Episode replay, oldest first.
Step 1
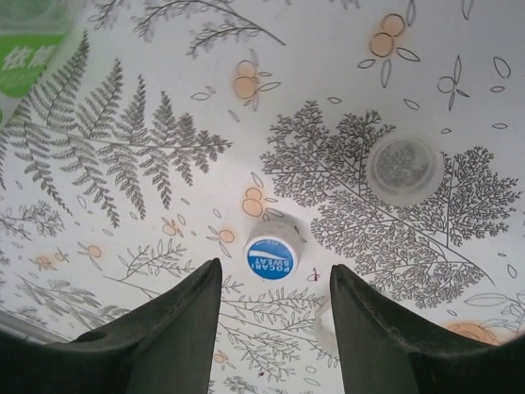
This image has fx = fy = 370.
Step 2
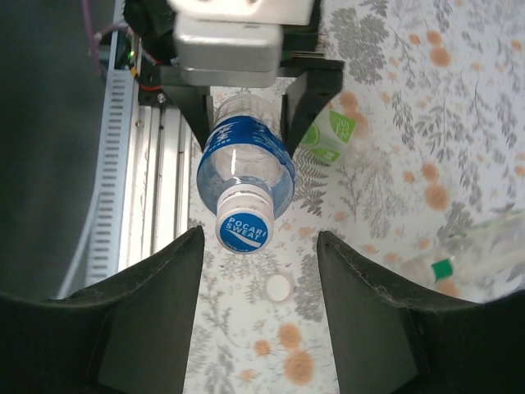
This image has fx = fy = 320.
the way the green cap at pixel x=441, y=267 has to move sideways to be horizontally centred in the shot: left.
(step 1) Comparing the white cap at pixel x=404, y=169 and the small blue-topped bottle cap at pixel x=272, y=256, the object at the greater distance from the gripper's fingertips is the white cap.
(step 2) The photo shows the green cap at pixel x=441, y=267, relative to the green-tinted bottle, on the right.
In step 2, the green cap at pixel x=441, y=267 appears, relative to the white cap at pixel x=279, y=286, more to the right.
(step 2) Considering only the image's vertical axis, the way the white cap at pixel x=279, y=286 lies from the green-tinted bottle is down.
